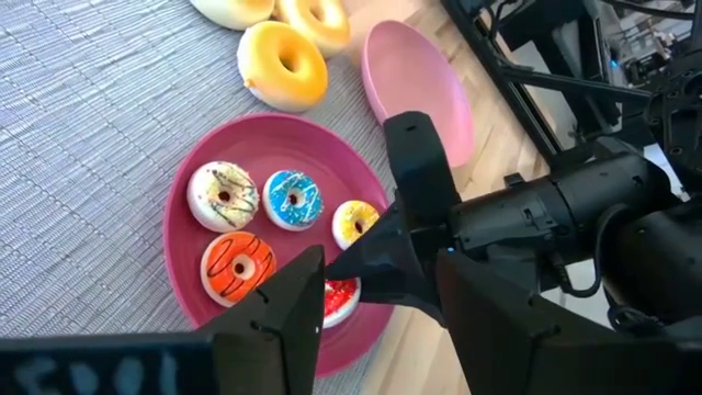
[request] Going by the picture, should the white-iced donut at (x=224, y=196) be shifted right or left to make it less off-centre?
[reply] right
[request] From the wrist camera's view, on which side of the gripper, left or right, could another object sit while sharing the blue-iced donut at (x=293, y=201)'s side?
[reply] left
